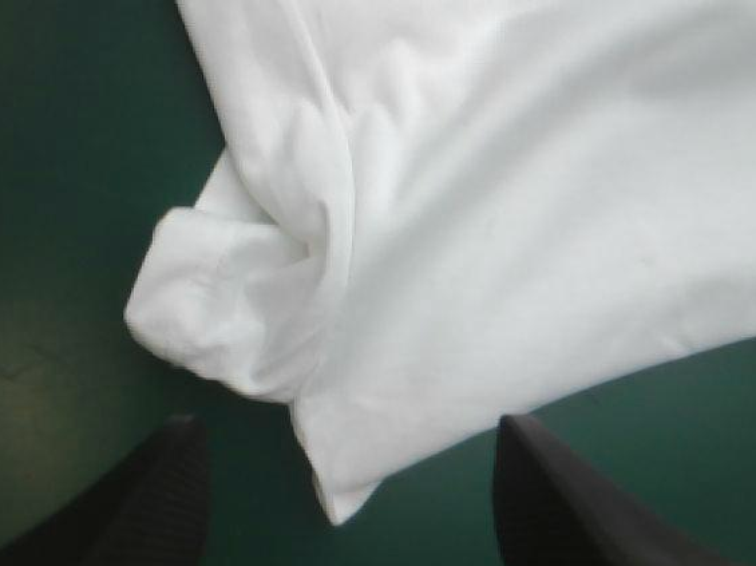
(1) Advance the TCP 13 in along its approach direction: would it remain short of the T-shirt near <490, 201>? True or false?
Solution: false
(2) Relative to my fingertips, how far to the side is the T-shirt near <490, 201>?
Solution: right: 2 in
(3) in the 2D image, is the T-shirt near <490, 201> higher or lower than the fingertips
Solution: higher
